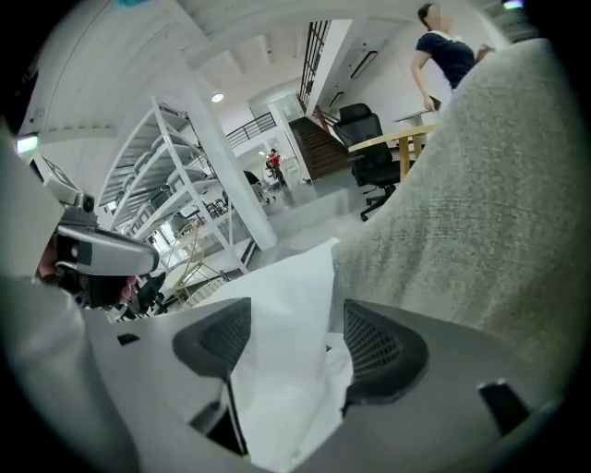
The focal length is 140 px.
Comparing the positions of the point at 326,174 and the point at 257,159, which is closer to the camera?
the point at 326,174

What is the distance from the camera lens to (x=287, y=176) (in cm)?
377.8

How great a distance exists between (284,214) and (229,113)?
7.337m

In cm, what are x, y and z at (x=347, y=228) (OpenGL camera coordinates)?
(52.3, 5.3, -136.9)

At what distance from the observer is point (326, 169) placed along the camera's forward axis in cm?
330.6

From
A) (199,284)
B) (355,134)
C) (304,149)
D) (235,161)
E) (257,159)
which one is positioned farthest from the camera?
(257,159)

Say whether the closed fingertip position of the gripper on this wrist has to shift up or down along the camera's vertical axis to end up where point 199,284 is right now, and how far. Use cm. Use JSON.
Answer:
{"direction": "down", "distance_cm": 60.9}

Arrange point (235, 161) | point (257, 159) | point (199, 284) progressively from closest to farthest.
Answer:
1. point (235, 161)
2. point (199, 284)
3. point (257, 159)

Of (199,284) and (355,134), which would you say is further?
(199,284)

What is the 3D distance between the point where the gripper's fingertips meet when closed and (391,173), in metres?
1.187

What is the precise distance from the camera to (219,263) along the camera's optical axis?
1503 mm

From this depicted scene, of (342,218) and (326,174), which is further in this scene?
(326,174)

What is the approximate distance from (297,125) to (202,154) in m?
5.956

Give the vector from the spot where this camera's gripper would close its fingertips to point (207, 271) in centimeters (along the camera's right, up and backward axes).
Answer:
(-105.5, -39.3, -136.1)

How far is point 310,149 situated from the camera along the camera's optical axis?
13.322ft

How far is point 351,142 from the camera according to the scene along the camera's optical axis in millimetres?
1181

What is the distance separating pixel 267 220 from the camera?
1.746m

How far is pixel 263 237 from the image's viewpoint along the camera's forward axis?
1669mm

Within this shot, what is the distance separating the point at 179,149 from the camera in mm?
980

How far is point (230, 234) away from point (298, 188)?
2056mm

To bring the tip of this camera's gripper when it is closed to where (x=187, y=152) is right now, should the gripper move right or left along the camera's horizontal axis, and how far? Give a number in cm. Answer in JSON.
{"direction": "left", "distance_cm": 118.5}

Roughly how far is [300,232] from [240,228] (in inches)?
32.39

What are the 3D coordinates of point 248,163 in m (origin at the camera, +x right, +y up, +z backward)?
(-2.456, 3.663, -6.548)

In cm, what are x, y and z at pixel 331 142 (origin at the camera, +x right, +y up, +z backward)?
(113.6, 291.1, -391.6)

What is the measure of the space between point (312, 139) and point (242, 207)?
14.343 ft

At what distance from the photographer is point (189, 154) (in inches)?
48.77

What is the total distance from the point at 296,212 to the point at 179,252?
231.4 cm
